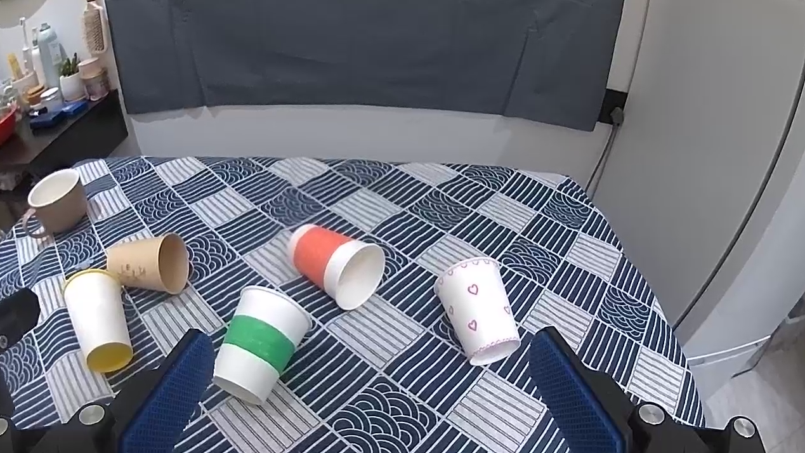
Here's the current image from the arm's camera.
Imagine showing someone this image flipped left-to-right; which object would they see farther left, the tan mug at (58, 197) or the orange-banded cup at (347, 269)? the orange-banded cup
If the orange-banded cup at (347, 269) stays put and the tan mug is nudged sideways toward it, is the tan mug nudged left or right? right
